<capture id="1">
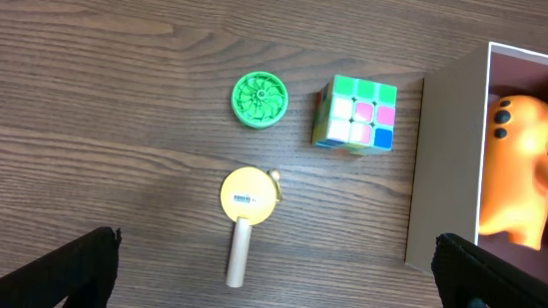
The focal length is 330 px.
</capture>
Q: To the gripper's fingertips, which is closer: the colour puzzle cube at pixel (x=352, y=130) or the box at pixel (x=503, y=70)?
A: the colour puzzle cube
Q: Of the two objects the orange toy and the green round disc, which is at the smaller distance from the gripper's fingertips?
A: the green round disc
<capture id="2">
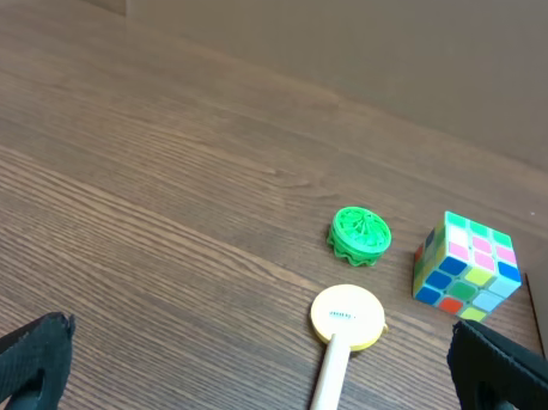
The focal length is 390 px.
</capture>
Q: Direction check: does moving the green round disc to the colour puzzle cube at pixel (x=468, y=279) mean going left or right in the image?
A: right
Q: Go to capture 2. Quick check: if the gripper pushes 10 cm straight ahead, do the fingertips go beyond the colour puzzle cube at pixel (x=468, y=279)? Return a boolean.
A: false
